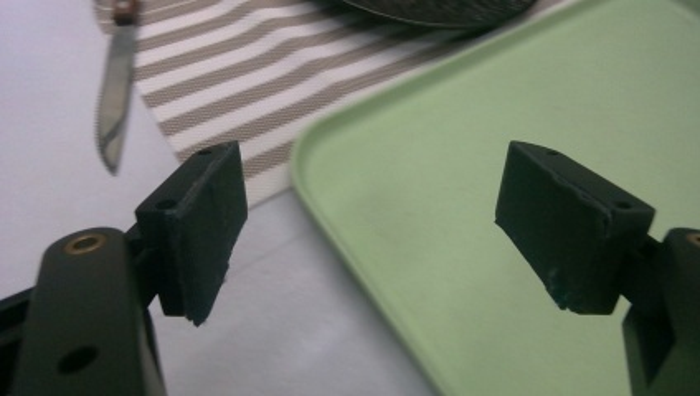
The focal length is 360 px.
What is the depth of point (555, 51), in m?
0.25
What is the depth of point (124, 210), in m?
0.17
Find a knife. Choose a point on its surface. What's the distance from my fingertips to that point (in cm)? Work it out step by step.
Where the fingertips would meet: at (366, 182), depth ≈ 10.8 cm
Knife: at (113, 106), depth ≈ 19.3 cm
Ahead = object depth - fingertip depth = 19.3 - 10.8 = 8.5 cm
Right of the fingertips ≈ -13.3 cm
Down from the fingertips ≈ -4.5 cm
Total distance = sqrt(ahead^2 + right^2 + down^2) = sqrt(8.5^2 + (-13.3)^2 + (-4.5)^2) = 16.4 cm
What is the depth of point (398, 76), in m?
0.23
